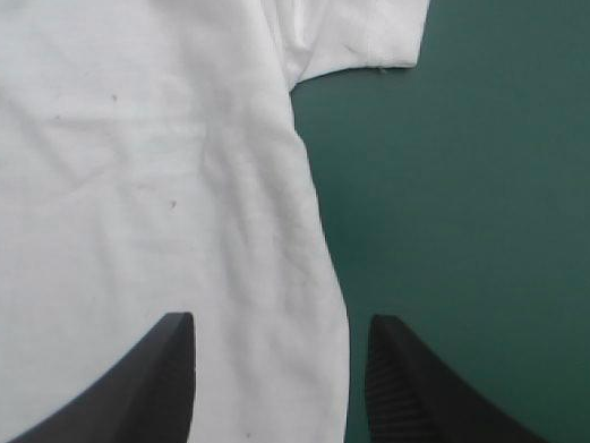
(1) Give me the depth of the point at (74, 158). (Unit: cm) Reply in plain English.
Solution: The point at (74, 158) appears at a camera distance of 24.9 cm.
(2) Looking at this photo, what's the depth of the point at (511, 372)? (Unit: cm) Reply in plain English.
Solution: In camera coordinates, the point at (511, 372) has a depth of 25.9 cm.
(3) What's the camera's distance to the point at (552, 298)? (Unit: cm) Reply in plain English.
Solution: Relative to the camera, the point at (552, 298) sits at a depth of 25.6 cm.
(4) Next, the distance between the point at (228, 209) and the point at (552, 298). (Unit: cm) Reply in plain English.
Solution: A straight line from the point at (228, 209) to the point at (552, 298) would be 15.0 cm long.
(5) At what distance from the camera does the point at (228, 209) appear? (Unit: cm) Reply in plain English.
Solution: The depth of the point at (228, 209) is 25.1 cm.
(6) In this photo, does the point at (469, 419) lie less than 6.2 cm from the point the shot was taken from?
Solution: no
